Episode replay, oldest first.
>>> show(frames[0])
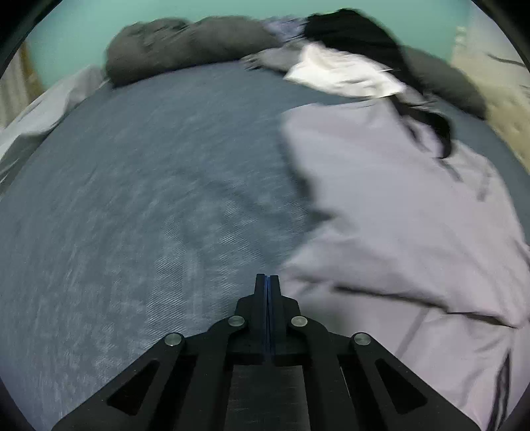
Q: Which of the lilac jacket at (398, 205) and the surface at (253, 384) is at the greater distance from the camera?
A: The lilac jacket at (398, 205) is the more distant one.
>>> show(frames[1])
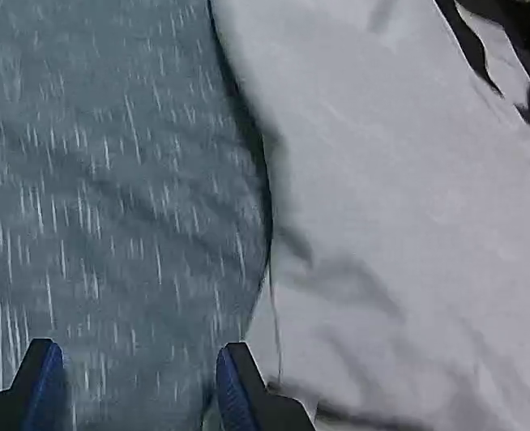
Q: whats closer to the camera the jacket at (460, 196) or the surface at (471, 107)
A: Looks like the jacket at (460, 196).
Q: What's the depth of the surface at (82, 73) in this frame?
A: That's 21.2 cm.
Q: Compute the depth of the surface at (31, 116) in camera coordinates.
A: About 18.7 cm.
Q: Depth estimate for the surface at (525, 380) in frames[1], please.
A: 15.9 cm, roughly.
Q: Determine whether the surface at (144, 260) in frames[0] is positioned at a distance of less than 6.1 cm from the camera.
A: no
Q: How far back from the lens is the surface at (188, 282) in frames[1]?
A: About 16.9 cm.
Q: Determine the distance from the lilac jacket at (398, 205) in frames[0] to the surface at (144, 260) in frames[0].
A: The distance is about 21.2 cm.
